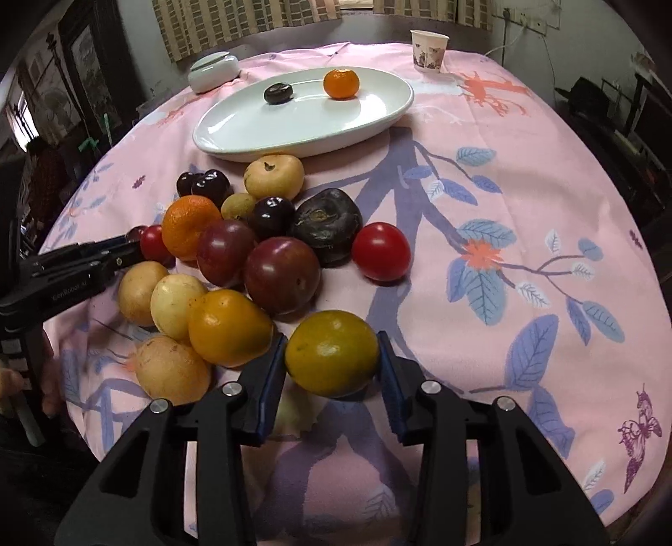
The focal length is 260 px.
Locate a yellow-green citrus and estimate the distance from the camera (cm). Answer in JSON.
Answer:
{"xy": [332, 354], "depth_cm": 9.3}

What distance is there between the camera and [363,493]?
0.07 metres

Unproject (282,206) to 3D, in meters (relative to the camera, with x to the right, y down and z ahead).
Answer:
(-0.031, -0.043, 0.157)

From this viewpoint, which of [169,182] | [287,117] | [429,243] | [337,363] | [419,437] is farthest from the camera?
[287,117]

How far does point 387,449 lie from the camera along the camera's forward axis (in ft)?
0.30

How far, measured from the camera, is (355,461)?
86 millimetres

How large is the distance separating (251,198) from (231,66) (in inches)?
22.31

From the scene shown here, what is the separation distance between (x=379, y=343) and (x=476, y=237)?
3.99 inches

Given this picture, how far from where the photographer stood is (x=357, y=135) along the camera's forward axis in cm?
18.5

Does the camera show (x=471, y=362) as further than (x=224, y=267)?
No

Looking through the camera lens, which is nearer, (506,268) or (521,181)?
(506,268)

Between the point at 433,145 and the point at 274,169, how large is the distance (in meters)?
0.14

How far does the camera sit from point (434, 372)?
11.2 cm

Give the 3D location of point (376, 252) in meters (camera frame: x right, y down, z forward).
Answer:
(0.022, -0.011, 0.128)

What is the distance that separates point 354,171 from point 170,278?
15.8cm

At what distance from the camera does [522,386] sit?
0.10 metres

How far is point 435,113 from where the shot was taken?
241mm

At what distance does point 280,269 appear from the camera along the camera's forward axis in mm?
118
